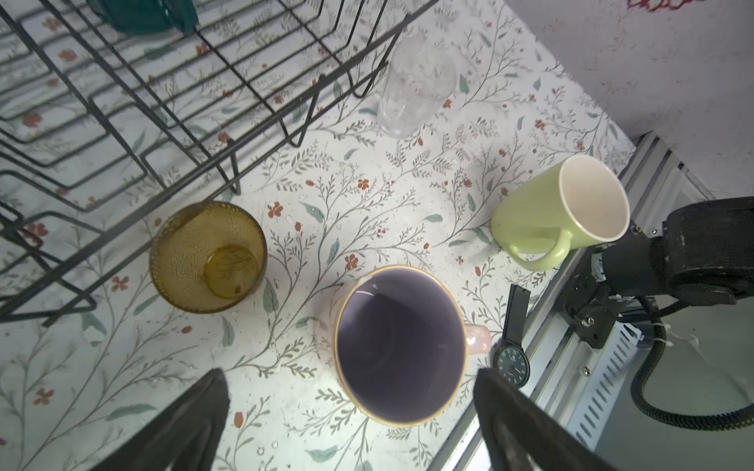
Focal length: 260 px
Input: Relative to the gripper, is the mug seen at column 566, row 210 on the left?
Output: No
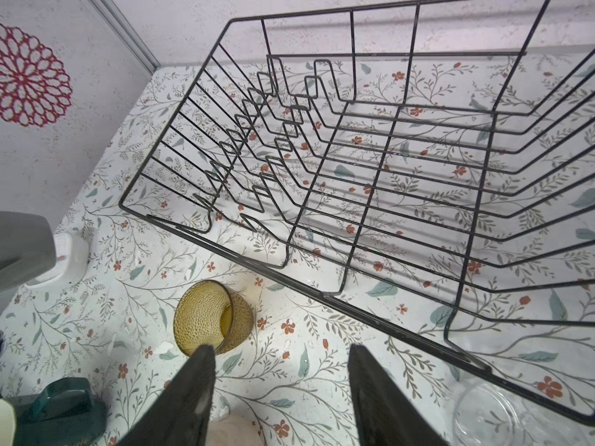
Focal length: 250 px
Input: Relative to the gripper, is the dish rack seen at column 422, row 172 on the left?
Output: No
